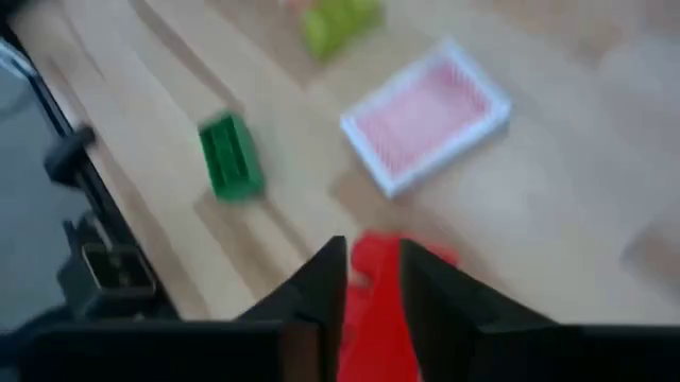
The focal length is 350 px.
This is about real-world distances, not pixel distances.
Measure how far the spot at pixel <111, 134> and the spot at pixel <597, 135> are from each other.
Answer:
394 mm
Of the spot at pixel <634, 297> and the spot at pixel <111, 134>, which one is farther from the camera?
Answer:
The spot at pixel <111, 134>
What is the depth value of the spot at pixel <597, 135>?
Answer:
206 mm
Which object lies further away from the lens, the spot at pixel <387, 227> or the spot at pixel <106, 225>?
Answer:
The spot at pixel <106, 225>
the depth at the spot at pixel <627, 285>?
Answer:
181 mm
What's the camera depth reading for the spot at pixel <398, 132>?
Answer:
222 mm
